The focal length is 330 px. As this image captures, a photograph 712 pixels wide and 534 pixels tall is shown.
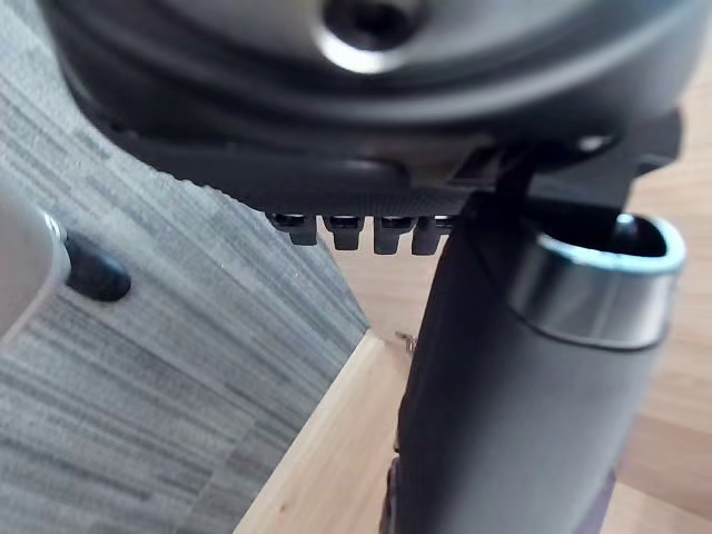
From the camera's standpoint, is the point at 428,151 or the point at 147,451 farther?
the point at 147,451

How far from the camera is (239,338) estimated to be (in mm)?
645

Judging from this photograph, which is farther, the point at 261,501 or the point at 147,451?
the point at 261,501

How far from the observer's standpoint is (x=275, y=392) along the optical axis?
70.9 cm

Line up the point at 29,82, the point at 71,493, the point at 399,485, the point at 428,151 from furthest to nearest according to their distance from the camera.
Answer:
the point at 71,493 → the point at 29,82 → the point at 399,485 → the point at 428,151

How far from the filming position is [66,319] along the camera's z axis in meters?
0.47

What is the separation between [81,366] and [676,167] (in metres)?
0.73

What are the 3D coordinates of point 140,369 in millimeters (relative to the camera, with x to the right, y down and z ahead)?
(-373, 139, 543)

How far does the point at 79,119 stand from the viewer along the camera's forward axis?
45.9 centimetres

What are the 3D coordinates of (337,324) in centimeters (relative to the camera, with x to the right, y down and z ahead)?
(-7.6, 9.5, 79.7)

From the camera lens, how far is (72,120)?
455 mm

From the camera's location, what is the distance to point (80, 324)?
1.597 feet

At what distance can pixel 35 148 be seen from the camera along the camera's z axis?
0.43 meters

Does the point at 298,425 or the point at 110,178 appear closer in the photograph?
the point at 110,178

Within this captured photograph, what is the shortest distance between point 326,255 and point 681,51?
730 millimetres

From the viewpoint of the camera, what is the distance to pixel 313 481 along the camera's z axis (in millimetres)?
711

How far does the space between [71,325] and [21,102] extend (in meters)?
0.30

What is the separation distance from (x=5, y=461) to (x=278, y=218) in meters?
0.64

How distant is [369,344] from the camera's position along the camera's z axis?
82.3 centimetres

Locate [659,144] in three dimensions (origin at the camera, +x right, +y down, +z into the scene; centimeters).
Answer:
(4.0, -1.9, 4.5)

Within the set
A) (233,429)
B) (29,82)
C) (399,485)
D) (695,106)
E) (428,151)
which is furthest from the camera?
(233,429)

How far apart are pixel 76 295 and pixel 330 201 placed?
0.58 metres

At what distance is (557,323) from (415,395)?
3.3 centimetres
